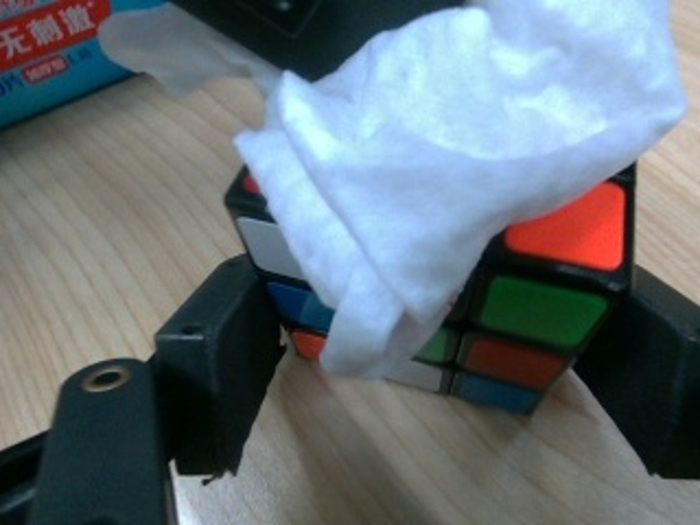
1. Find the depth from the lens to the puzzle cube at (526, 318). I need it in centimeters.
approx. 6.4 cm
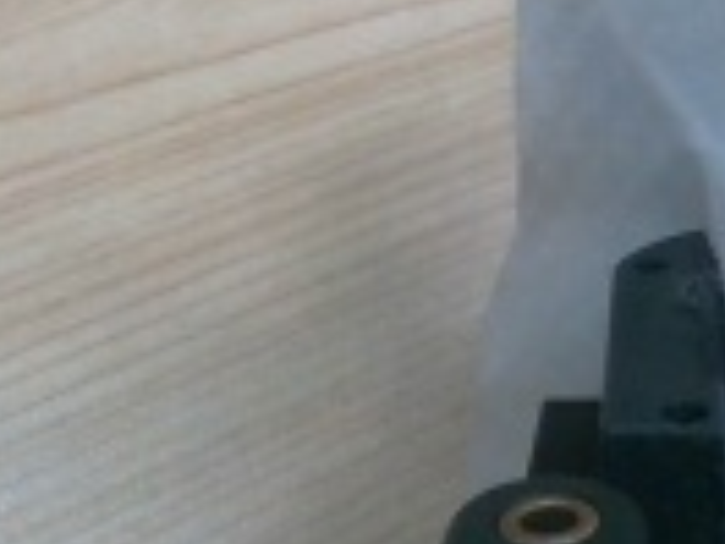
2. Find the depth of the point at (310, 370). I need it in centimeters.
approx. 13.6 cm
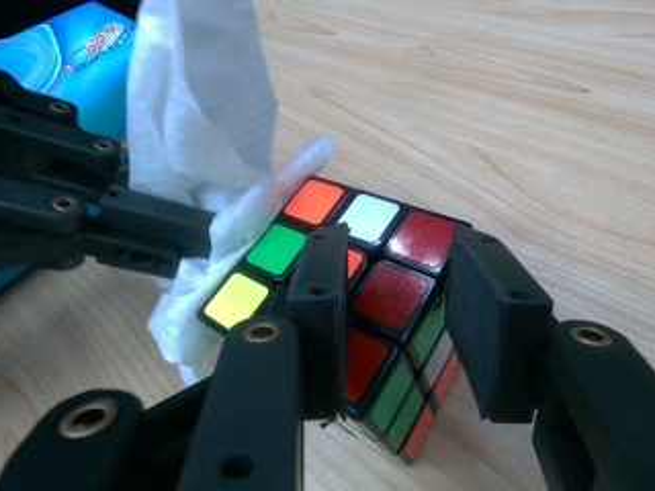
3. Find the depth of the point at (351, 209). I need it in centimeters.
approx. 11.4 cm
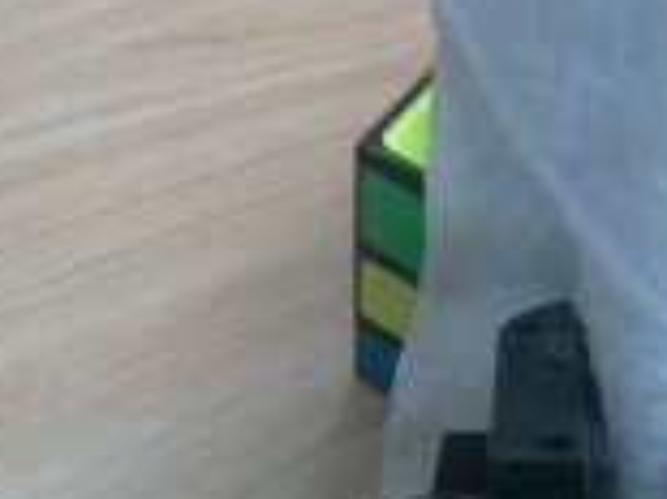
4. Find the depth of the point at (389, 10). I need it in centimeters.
approx. 21.6 cm
